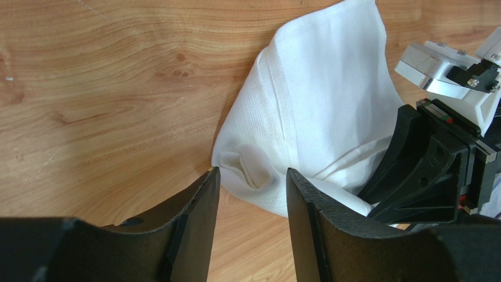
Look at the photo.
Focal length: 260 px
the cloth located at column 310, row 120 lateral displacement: 5.2 centimetres right
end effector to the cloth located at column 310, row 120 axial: 8.7 centimetres
